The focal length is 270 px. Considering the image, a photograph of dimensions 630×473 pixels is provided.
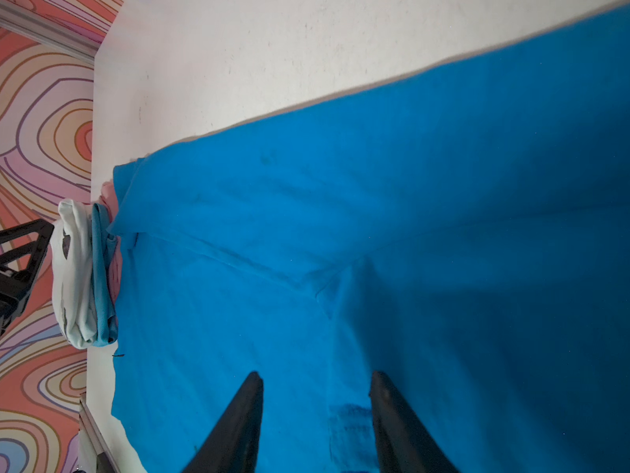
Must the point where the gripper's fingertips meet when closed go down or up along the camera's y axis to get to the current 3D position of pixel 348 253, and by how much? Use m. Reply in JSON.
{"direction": "up", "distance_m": 0.042}

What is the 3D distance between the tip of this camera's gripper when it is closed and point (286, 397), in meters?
0.09

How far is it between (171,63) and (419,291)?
0.35 metres

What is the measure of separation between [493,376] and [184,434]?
28.1 cm

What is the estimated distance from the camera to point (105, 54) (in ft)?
1.68

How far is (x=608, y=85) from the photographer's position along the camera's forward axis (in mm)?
80

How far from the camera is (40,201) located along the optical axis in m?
0.55

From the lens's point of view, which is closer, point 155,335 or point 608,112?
point 608,112

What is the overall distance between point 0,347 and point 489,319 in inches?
31.91

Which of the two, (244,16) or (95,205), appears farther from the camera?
(95,205)

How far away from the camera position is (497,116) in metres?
0.10

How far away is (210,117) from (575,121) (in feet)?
0.82

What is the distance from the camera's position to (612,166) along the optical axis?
80mm

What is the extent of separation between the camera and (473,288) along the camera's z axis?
0.341 feet

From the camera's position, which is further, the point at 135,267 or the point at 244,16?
the point at 135,267

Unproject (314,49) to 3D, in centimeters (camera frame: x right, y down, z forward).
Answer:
(-0.1, -10.9, 16.5)

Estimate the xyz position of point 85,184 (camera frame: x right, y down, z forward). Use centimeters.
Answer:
(-53.1, -11.3, 60.6)

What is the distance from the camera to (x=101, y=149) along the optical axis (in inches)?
20.25

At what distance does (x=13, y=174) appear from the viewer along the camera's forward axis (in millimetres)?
520

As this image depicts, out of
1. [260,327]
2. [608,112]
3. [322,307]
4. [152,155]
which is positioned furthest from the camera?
[152,155]

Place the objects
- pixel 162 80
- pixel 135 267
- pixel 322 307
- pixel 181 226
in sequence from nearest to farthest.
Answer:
pixel 322 307
pixel 181 226
pixel 162 80
pixel 135 267

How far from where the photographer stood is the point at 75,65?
590 mm

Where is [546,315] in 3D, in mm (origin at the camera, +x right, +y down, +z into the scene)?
(79, 25, 91)

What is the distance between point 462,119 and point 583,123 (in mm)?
35

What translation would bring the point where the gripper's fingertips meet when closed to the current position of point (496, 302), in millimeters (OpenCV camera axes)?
(70, -27, 5)

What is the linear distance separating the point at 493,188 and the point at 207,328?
0.741ft

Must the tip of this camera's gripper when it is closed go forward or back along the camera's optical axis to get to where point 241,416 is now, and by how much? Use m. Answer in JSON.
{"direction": "back", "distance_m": 0.022}
